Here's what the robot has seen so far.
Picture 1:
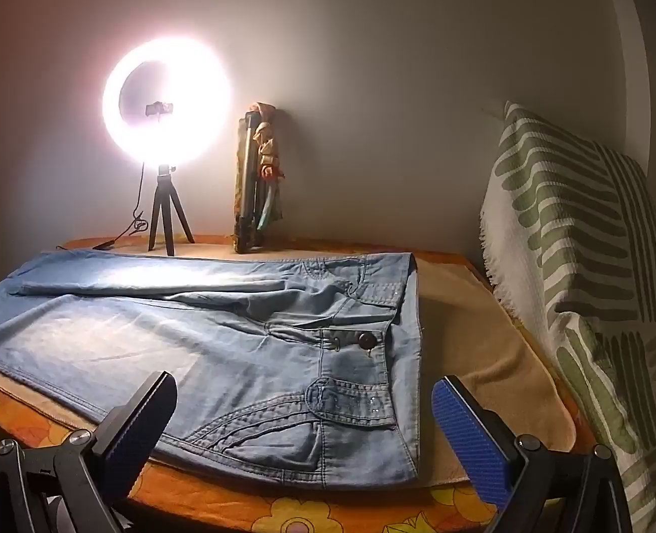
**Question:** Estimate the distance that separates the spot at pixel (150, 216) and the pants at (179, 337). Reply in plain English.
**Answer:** Roughly 50.7 centimetres in a straight line.

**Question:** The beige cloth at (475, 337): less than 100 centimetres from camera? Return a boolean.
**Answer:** true

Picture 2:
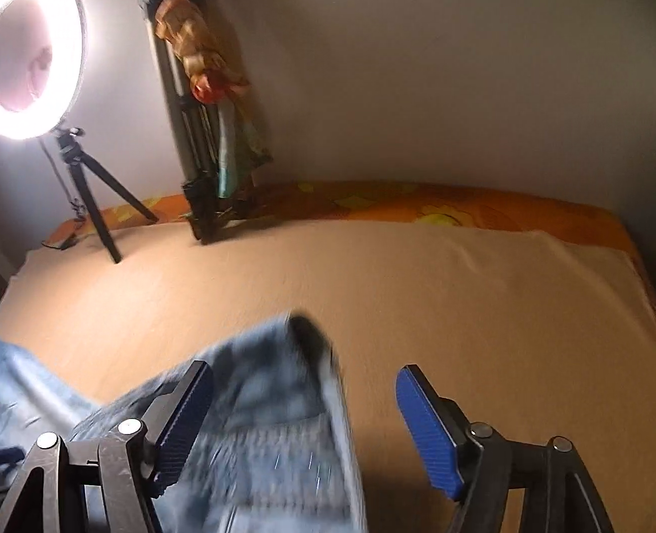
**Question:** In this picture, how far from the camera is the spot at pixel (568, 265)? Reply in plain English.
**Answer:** Maybe 25.3 centimetres.

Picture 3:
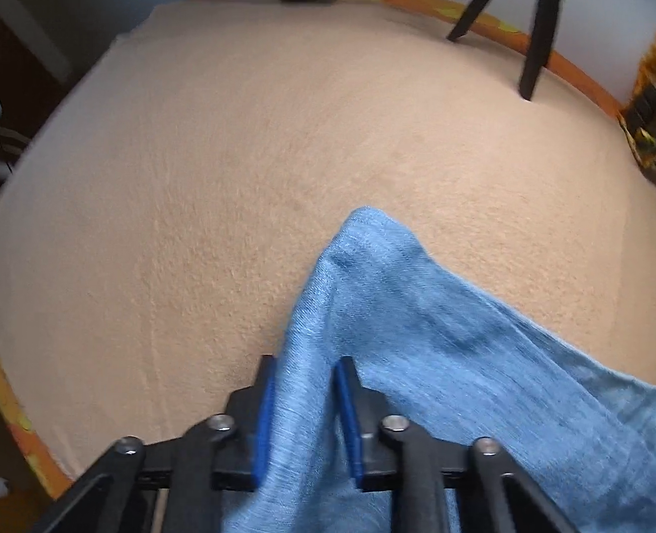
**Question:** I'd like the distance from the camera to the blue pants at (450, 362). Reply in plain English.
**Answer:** Looks like 13.2 centimetres.

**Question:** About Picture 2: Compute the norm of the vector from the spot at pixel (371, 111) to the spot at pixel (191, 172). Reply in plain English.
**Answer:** Roughly 20.8 centimetres in a straight line.

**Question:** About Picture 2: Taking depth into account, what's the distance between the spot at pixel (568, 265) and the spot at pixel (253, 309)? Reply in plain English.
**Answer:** Approximately 32.2 centimetres.

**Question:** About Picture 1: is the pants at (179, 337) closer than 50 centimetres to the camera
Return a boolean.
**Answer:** true

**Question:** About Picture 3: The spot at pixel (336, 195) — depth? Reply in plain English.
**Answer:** I'd estimate 18.0 centimetres.

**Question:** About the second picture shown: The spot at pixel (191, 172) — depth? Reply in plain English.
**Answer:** Approximately 30.8 centimetres.

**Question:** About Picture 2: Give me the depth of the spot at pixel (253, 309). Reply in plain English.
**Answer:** Looks like 27.4 centimetres.

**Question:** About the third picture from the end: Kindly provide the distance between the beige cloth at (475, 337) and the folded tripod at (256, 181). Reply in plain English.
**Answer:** That's roughly 51.3 centimetres.

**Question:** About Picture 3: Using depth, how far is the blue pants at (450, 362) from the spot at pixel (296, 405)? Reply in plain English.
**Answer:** roughly 7.7 centimetres

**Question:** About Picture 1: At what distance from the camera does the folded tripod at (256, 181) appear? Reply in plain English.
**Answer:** Roughly 63.0 centimetres.

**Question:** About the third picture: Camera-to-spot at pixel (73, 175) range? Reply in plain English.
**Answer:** Depth: 20.8 centimetres.

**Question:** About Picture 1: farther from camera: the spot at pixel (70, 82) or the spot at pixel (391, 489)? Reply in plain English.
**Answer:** The spot at pixel (70, 82) is farther.

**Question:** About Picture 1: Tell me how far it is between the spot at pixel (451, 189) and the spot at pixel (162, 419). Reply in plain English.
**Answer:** 74.3 centimetres or so.

